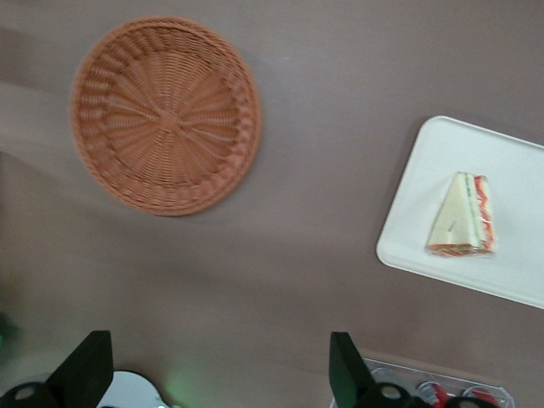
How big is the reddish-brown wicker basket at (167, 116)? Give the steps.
Actual size ≈ 29.2 cm
Edges: (166, 17), (166, 215)
Apparent size = 215 - 17 = 198 px
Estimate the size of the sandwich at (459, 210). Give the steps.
Actual size ≈ 14.0 cm
Edges: (459, 172), (459, 256)
Apparent size = 256 - 172 = 84 px
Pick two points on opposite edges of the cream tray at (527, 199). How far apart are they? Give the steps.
Actual size ≈ 26.7 cm
Edges: (463, 286), (505, 135)
Apparent size = √((505 - 463)² + (286 - 135)²) = 157 px
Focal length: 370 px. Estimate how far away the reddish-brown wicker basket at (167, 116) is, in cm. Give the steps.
Depth = focal length · actual size / apparent size = 370 · 29.2 / 198 = 54.6 cm
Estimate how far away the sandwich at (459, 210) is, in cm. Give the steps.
Depth = focal length · actual size / apparent size = 370 · 14.0 / 84 = 61.7 cm
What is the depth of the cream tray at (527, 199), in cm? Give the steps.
Depth = focal length · actual size / apparent size = 370 · 26.7 / 157 = 62.9 cm
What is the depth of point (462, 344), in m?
0.688
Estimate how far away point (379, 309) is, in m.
0.678
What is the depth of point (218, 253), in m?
0.663
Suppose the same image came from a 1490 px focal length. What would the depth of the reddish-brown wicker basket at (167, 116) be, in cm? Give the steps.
Depth = focal length · actual size / apparent size = 1490 · 29.2 / 198 = 219.7 cm
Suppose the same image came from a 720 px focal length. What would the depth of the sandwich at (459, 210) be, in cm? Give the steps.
Depth = focal length · actual size / apparent size = 720 · 14.0 / 84 = 120.0 cm
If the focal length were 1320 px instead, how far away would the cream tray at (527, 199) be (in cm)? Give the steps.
Depth = focal length · actual size / apparent size = 1320 · 26.7 / 157 = 224.5 cm
